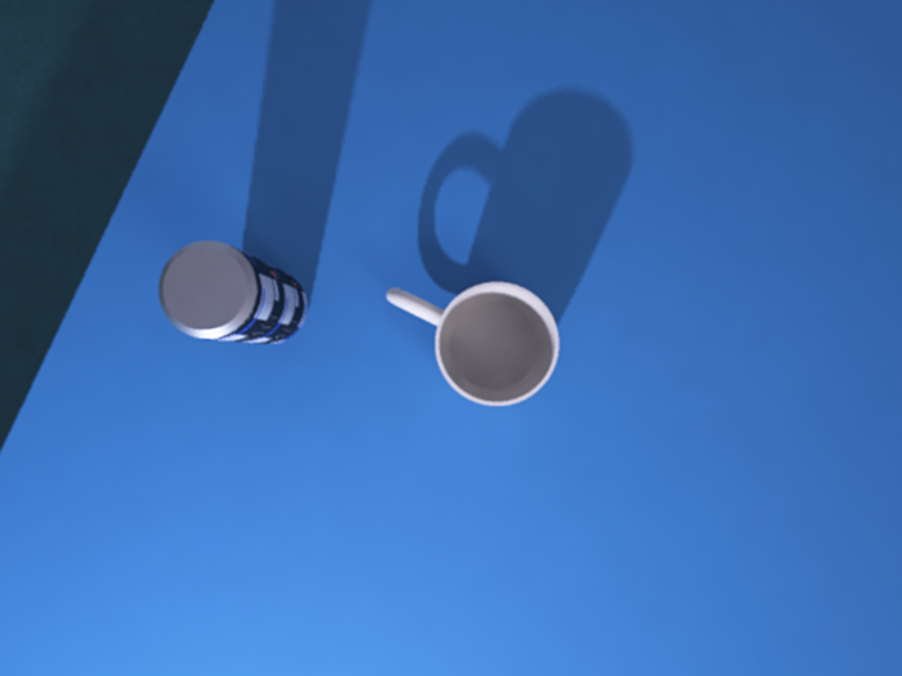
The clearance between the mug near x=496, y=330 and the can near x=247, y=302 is 60 millimeters.
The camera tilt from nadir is 2°.
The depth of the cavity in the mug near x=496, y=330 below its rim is 66 millimeters.
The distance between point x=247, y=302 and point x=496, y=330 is 190 millimeters.
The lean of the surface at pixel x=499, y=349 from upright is 90°.
